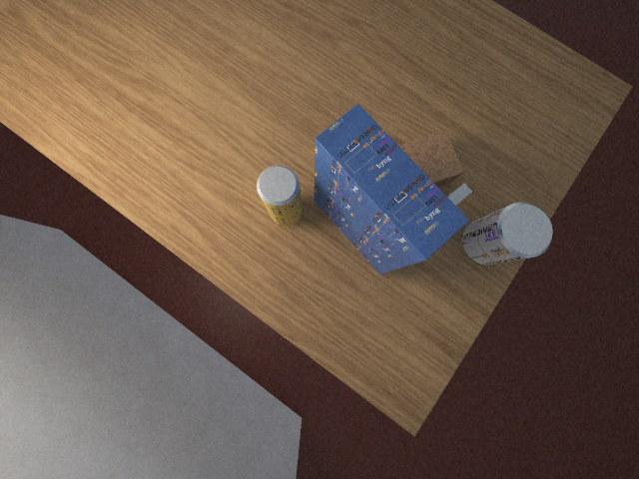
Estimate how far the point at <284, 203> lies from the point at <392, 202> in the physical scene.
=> About 5.7 inches.
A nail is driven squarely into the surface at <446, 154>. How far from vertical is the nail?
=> About 0 deg.
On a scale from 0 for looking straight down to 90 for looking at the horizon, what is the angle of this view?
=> About 9 deg.
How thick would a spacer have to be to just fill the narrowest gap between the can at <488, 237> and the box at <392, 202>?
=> About 3.6 inches.
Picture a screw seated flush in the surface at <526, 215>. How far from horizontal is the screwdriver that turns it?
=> About 90 deg.
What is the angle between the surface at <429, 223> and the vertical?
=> About 90 deg.
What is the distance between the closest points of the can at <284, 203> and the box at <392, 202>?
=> About 0.8 inches.
